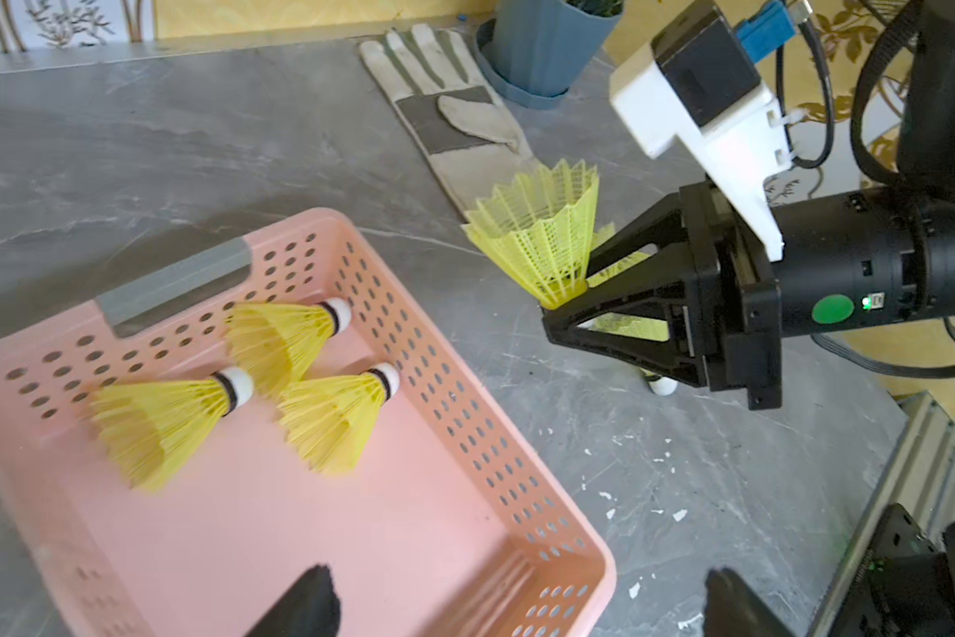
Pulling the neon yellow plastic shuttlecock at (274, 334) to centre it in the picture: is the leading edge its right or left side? right
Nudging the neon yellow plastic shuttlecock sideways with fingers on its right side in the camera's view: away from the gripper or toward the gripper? away from the gripper
